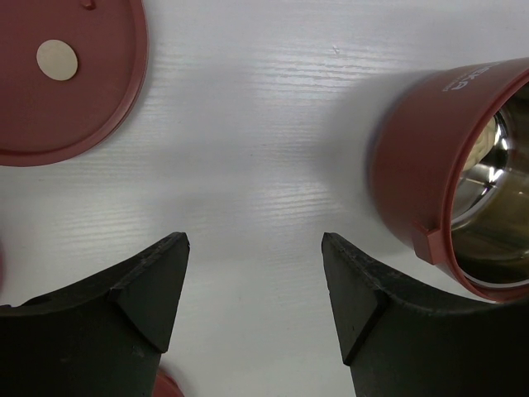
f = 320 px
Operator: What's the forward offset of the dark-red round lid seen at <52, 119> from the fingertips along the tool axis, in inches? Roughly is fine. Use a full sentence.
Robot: The gripper's remaining advance to be level with the dark-red round lid seen at <52, 119> is 3 in.
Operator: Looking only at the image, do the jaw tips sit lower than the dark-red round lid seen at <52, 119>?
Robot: Yes.
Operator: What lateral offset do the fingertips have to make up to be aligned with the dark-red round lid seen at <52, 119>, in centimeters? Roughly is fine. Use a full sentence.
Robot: The lateral offset of the dark-red round lid seen at <52, 119> from the gripper fingertips is 12 cm left.
